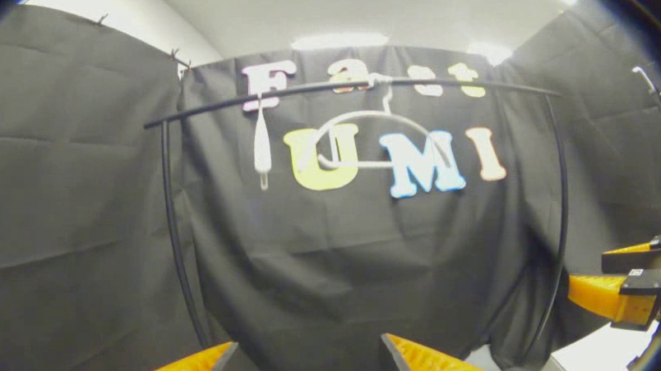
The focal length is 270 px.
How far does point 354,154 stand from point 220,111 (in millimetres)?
706

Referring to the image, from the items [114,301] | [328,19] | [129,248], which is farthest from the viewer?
[328,19]

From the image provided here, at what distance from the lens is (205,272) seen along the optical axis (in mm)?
1026

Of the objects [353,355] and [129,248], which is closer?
[129,248]

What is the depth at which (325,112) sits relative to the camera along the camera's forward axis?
3.995 ft

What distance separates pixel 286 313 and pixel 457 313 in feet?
2.639

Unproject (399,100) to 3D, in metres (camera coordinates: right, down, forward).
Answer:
(0.344, -0.479, 1.213)

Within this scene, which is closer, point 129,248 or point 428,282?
point 129,248

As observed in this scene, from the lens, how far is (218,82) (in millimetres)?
1224

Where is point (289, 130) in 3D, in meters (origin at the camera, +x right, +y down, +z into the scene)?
(-0.185, -0.292, 1.195)

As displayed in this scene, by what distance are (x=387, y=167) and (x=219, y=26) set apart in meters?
2.508

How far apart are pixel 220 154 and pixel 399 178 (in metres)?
0.813

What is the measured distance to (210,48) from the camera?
2.300 meters

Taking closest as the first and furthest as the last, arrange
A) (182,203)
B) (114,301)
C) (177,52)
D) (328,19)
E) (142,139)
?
(114,301) < (142,139) < (182,203) < (177,52) < (328,19)

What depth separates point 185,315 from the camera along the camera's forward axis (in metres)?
0.877

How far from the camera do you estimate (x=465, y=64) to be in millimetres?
1290

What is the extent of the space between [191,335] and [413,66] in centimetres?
187.5

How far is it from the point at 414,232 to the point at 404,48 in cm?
116.2

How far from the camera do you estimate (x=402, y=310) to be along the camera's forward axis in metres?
0.991

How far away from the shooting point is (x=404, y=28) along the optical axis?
2.562m

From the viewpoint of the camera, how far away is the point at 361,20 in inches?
94.86

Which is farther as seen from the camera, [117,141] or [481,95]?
[481,95]

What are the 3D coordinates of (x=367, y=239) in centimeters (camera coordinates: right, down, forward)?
(15.6, 24.7, 104.9)
